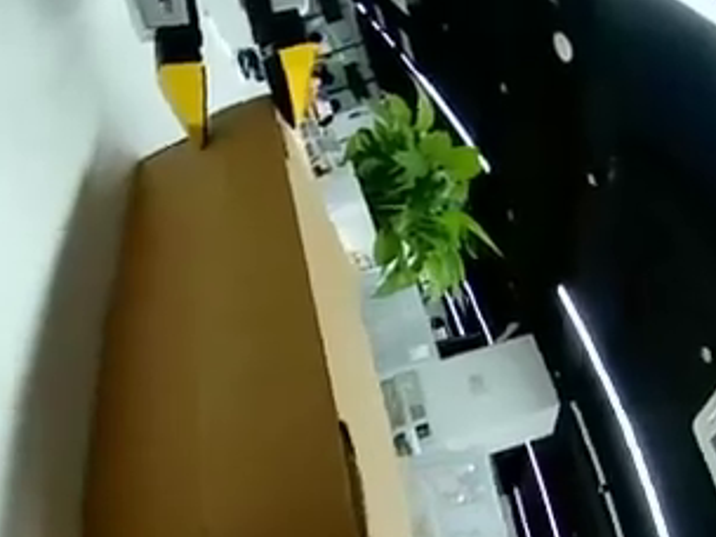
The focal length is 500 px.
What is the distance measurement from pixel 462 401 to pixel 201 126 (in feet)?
19.738

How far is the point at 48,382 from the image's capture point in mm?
139

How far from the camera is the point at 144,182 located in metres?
0.250

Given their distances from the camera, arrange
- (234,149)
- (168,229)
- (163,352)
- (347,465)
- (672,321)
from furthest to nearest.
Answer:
(672,321) > (234,149) > (168,229) > (163,352) > (347,465)

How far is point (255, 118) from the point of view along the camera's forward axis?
25.2 centimetres

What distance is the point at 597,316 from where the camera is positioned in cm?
393.0

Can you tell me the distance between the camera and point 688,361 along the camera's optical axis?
2.712 metres

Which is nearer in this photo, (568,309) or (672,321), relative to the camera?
(672,321)

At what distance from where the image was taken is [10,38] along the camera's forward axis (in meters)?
0.168

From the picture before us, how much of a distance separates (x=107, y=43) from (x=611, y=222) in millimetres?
3714

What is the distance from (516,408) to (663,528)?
2798 mm

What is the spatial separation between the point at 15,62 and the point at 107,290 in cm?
11.7

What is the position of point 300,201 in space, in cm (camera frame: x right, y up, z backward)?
(-2.4, 2.9, -21.0)

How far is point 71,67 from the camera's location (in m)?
0.224

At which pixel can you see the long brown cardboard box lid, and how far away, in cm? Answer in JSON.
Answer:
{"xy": [215, 406], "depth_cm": 13.8}

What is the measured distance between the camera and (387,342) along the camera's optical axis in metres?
2.096

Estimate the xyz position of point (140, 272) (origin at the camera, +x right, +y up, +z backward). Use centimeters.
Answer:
(-9.2, 0.0, -19.7)

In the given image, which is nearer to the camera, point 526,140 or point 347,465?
point 347,465
